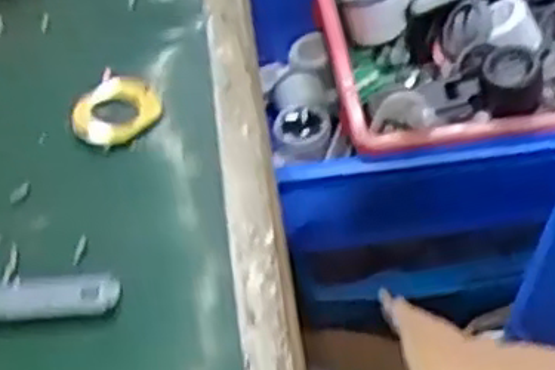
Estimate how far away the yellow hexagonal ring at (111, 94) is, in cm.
39.6
